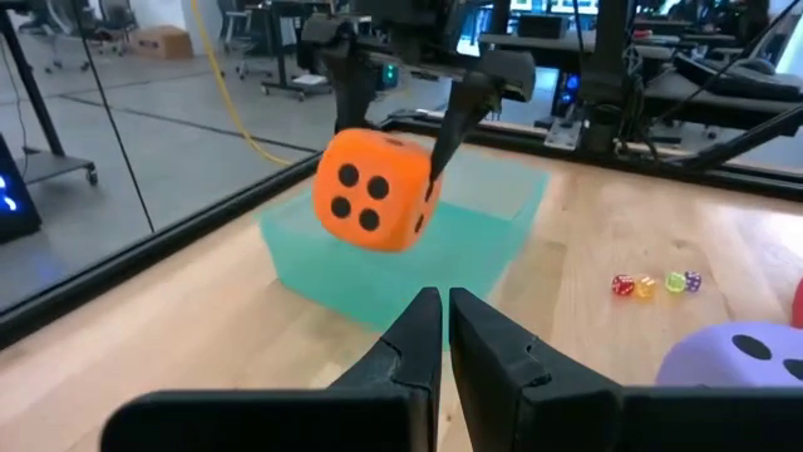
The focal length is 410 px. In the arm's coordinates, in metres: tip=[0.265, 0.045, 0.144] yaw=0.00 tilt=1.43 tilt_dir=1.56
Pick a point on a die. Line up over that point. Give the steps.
Die: at (372, 190)
Where the gripper would land: below the picture
Error right in the picture ≈ -0.031 m
Error up in the picture ≈ 0.187 m
Picture right, in the arm's axes = (cos(yaw), sin(yaw)) = (cos(0.00), sin(0.00)) = (1.000, 0.000)
Picture up, in the arm's axes = (-sin(yaw), cos(yaw)) = (0.000, 1.000)
Move = error right × picture right + error up × picture up = -0.031 × (1.000, 0.000) + 0.187 × (0.000, 1.000) = (-0.031, 0.187) m
Goal = tip + move = (0.265, 0.045) + (-0.031, 0.187) = (0.234, 0.232) m
Length of the move = √((-0.031)² + 0.187²) = 0.190 m
Lined up to begin with (within 0.02 m)? 0.190 ≥ 0.02, so no
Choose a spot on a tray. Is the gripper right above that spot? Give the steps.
Tray: at (489, 214)
Where the gripper would land: below the picture
Error right in the picture ≈ 0.103 m
Error up in the picture ≈ 0.364 m
Picture right, in the arm's axes = (cos(yaw), sin(yaw)) = (cos(0.00), sin(0.00)) = (1.000, 0.000)
Picture up, in the arm's axes = (-sin(yaw), cos(yaw)) = (0.000, 1.000)
Move = error right × picture right + error up × picture up = 0.103 × (1.000, 0.000) + 0.364 × (0.000, 1.000) = (0.103, 0.364) m
Goal = tip + move = (0.265, 0.045) + (0.103, 0.364) = (0.368, 0.409) m
Length of the move = √(0.103² + 0.364²) = 0.378 m
Lined up (within 0.02 m)? 0.378 ≥ 0.02, so no
